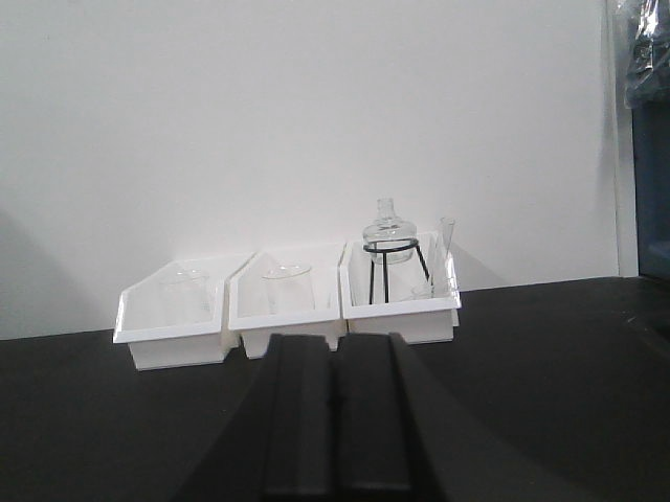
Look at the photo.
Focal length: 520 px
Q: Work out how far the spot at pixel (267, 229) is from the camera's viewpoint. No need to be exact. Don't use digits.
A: ninety-one centimetres
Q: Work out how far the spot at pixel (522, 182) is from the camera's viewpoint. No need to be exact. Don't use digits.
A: eighty-five centimetres
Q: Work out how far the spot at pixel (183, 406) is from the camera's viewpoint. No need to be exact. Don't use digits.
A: sixty-two centimetres
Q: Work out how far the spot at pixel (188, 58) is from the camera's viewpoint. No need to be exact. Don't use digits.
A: eighty-six centimetres
